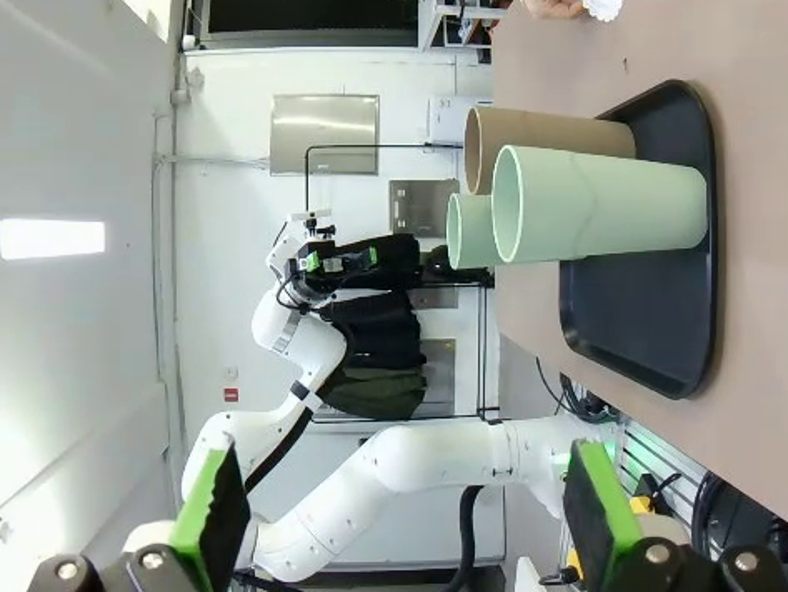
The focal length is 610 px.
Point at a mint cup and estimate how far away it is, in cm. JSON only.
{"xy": [562, 204], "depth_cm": 39.6}
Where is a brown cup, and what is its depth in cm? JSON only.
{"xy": [492, 129], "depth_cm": 52.0}
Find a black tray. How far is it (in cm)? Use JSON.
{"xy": [637, 311], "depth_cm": 54.9}
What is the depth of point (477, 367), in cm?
422.0
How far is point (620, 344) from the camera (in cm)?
58.5
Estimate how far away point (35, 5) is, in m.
2.382
